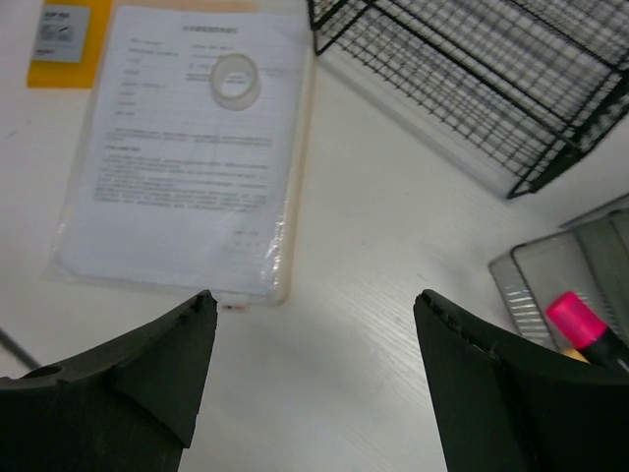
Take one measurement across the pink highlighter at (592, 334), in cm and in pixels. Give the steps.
Physical span ≈ 2.7 cm
Opposite edges: (576, 350), (605, 323)
Span in the image = √((605 - 576)² + (350 - 323)²) = 40 px
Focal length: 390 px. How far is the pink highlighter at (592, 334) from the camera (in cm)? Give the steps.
Distance from the camera = focal length × physical span / span in the image = 390 × 2.7 / 40 = 26.3 cm
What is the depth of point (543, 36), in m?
0.390
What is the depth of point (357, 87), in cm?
39.4
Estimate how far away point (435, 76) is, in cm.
39.0
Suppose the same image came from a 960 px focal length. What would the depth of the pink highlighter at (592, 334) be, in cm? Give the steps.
Distance from the camera = focal length × physical span / span in the image = 960 × 2.7 / 40 = 64.8 cm
